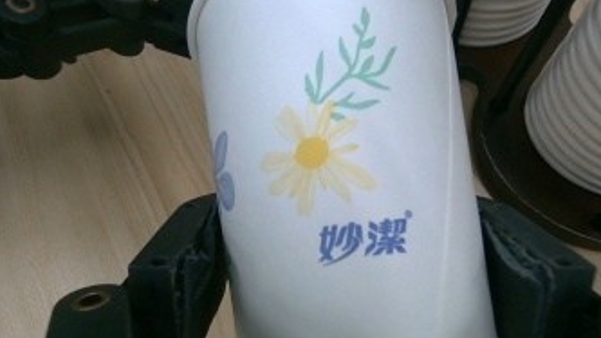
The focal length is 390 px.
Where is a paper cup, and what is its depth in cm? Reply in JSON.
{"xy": [323, 55], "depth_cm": 7.0}
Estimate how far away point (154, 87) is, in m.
0.215
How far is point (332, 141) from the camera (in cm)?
7.0
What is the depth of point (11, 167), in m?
0.205
